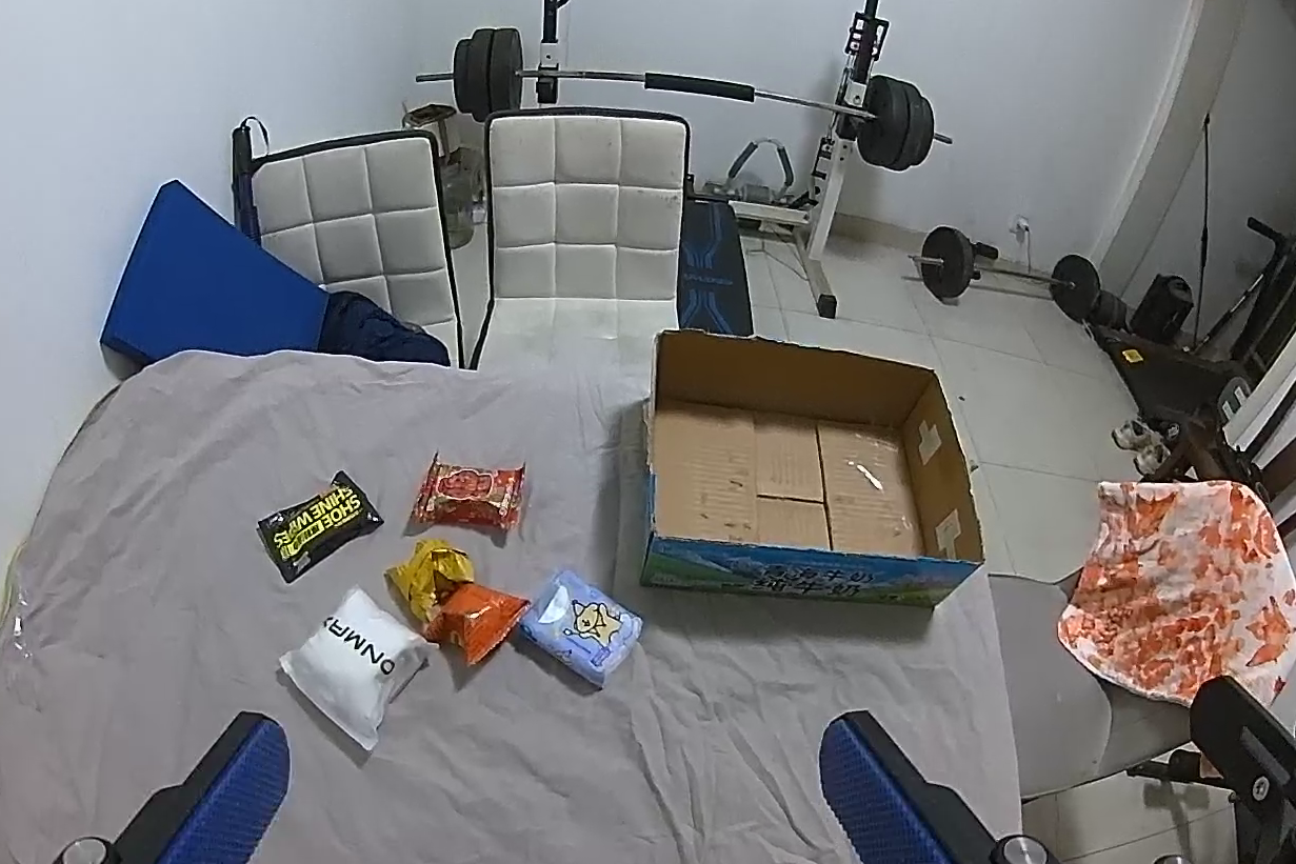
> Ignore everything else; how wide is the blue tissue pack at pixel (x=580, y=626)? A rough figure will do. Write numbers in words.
four inches
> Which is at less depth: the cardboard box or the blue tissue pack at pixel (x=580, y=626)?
the blue tissue pack
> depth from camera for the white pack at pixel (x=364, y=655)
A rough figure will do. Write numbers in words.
twenty inches
